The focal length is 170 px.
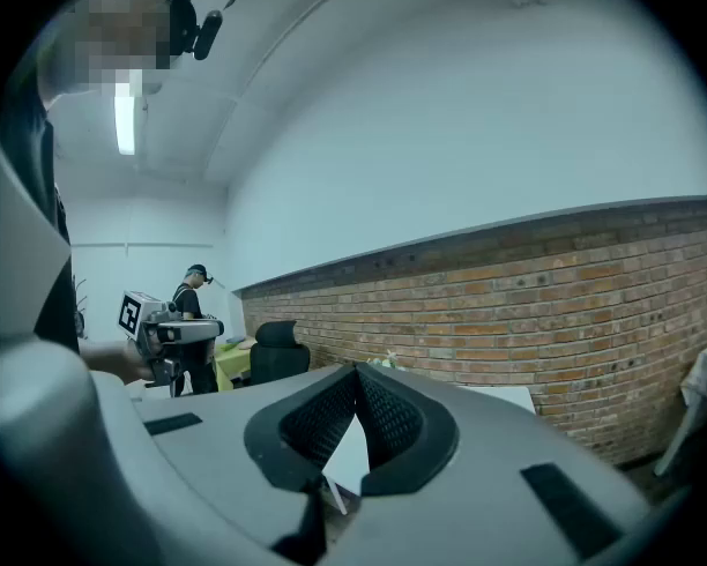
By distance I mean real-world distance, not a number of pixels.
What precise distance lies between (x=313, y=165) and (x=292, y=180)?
0.237 meters

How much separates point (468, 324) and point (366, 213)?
0.677 m

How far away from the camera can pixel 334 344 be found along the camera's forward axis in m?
1.173

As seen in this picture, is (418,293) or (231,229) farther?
(231,229)

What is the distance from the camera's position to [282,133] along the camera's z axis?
1245mm

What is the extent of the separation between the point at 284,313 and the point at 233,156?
2.130 metres

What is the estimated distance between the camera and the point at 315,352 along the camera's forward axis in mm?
1309

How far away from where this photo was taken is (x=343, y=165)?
844 mm

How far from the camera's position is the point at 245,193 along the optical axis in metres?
1.762

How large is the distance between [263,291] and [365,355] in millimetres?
1376

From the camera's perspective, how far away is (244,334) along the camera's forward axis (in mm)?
2324

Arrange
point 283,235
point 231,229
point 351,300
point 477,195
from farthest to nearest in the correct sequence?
point 231,229 → point 283,235 → point 351,300 → point 477,195

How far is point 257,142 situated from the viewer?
1571 mm

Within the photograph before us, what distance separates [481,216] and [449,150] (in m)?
0.295

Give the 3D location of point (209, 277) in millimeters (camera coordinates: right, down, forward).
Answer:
(-1568, -48, 1596)

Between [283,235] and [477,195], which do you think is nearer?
[477,195]

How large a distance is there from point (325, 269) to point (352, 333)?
0.460m

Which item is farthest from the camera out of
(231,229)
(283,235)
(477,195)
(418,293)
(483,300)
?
(231,229)

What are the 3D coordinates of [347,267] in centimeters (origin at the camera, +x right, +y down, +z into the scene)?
(-3.9, -9.5, 105.7)

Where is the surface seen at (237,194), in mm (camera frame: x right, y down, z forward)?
(-1590, -1196, 1972)

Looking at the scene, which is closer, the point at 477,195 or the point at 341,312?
the point at 477,195

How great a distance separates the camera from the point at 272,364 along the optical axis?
100.7 cm

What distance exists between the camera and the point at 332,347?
1.187 meters
